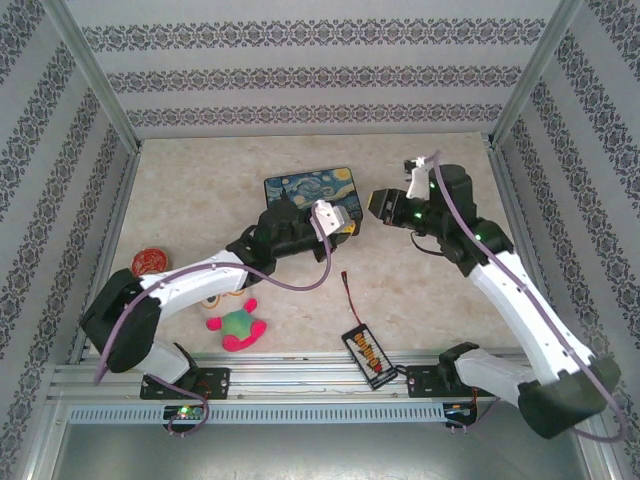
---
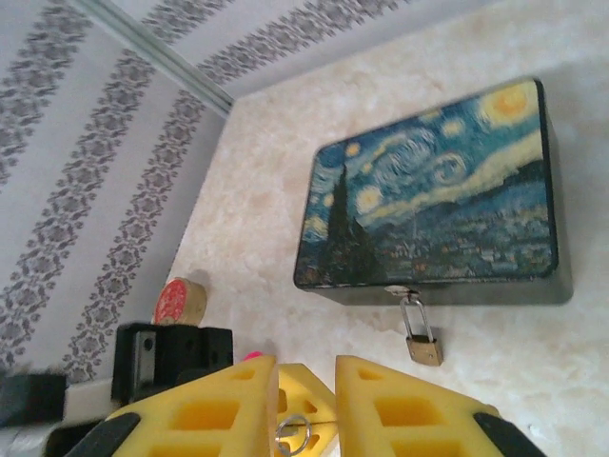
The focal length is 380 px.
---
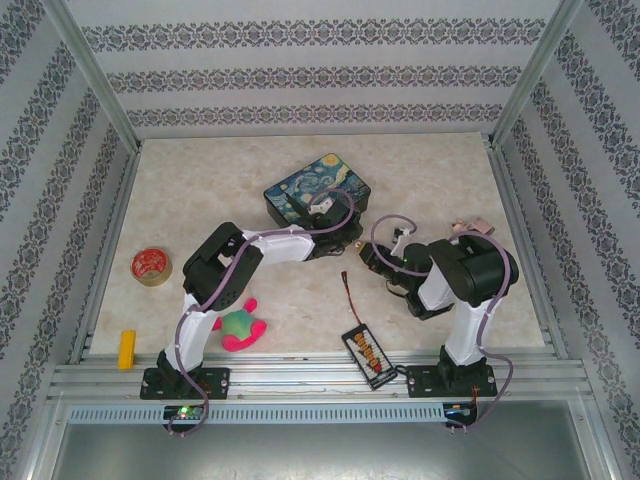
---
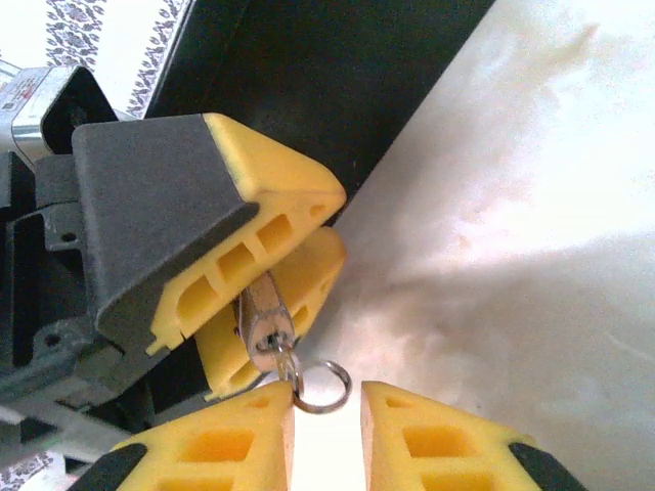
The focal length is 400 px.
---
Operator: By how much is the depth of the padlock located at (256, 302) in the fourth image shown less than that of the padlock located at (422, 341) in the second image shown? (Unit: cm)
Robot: 25.1 cm
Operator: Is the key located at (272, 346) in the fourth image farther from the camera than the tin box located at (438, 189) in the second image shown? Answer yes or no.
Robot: no
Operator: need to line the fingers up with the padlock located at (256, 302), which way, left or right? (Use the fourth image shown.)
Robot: left
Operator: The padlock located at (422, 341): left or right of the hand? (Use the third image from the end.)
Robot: right
